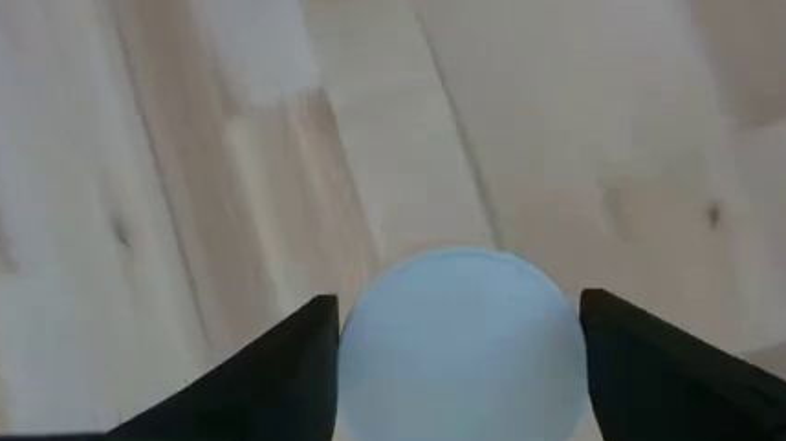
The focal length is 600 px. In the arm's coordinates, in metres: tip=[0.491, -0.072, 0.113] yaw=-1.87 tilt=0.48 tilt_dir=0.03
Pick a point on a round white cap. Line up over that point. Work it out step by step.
Round white cap: at (457, 370)
Spot straight below the gripper: (457, 320)
Error right in the image ≈ 0.000 m
Error up in the image ≈ -0.008 m
Image right, in the arm's axes = (cos(yaw), sin(yaw)) = (cos(-1.87), sin(-1.87)) = (-0.295, -0.956)
Image up, in the arm's axes = (-sin(yaw), cos(yaw)) = (0.956, -0.295)
Move = error right * image right + error up * image up = 0.000 * (-0.295, -0.956) + (-0.008) * (0.956, -0.295) = (-0.008, 0.002) m
New position = tip + move = (0.491, -0.072) + (-0.008, 0.002) = (0.483, -0.070) m
Length of the move = sqrt((-0.008)^2 + 0.002^2) = 0.008 m
Lined up before moving (within 0.02 m)? 0.008 < 0.02, so yes
